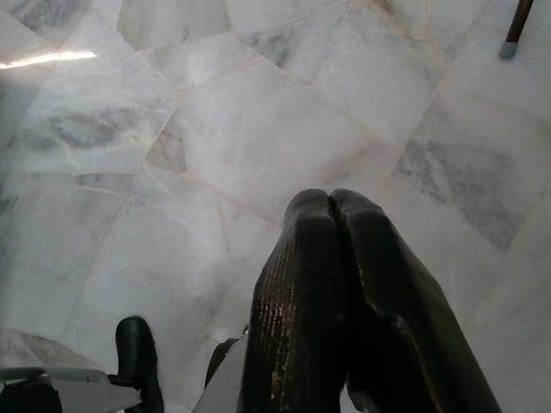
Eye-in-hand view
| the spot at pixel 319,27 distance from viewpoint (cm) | 77.1 |
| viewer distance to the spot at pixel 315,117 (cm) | 73.6 |
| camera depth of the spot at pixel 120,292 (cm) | 71.4 |
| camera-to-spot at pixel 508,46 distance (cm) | 73.2 |
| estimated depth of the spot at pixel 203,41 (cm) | 79.0 |
